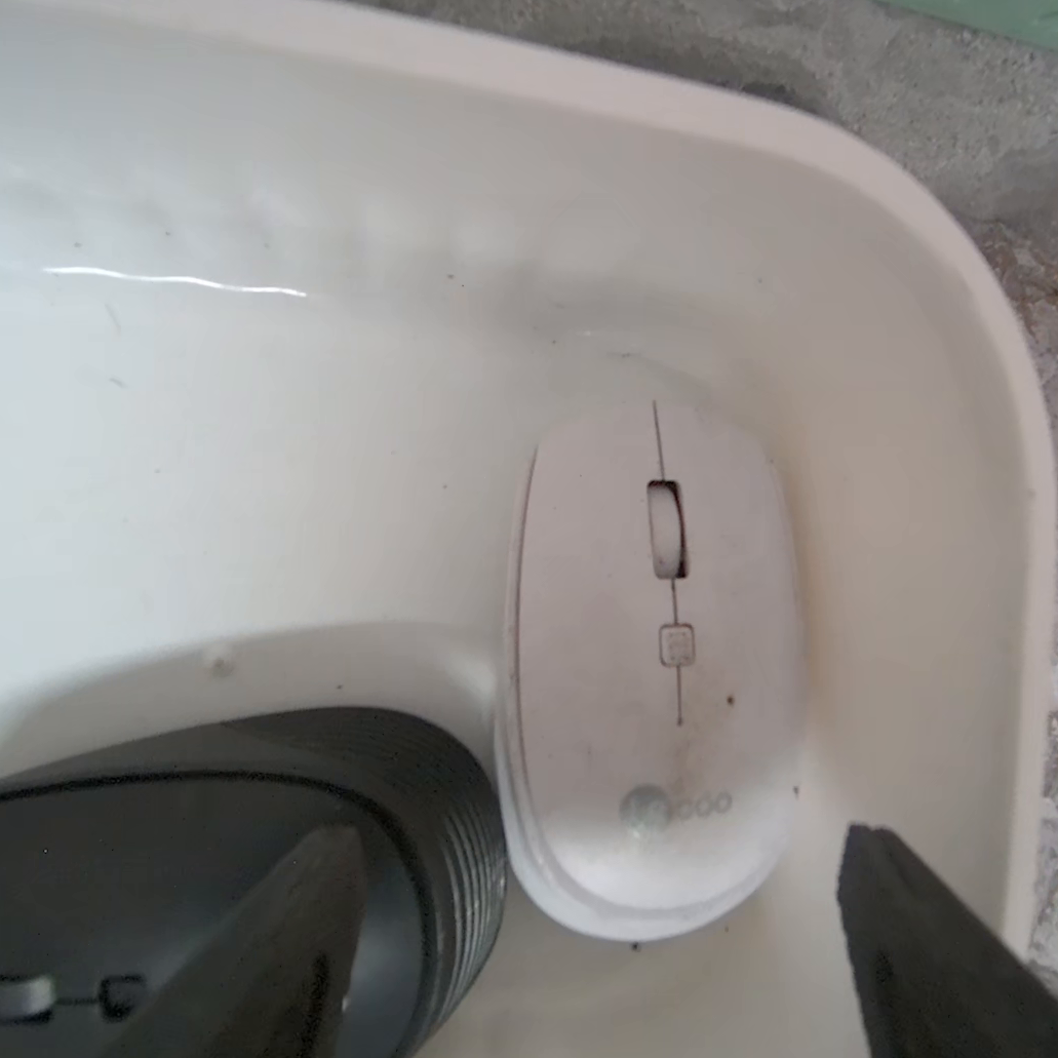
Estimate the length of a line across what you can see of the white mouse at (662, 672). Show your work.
Physical size ≈ 5.6 cm
Endpoints: (508, 658), (803, 685)
Size in the image = √((803 − 508)² + (685 − 658)²) = 296 px
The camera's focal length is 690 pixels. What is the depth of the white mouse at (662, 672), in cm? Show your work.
Distance from the camera = focal length × physical size ÷ size in the image = 690 × 5.6 ÷ 296 = 13.1 cm
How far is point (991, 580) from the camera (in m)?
0.105
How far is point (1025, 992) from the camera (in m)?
0.063
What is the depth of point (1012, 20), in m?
0.165
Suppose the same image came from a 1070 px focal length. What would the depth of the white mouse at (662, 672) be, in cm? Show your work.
Distance from the camera = focal length × physical size ÷ size in the image = 1070 × 5.6 ÷ 296 = 20.2 cm
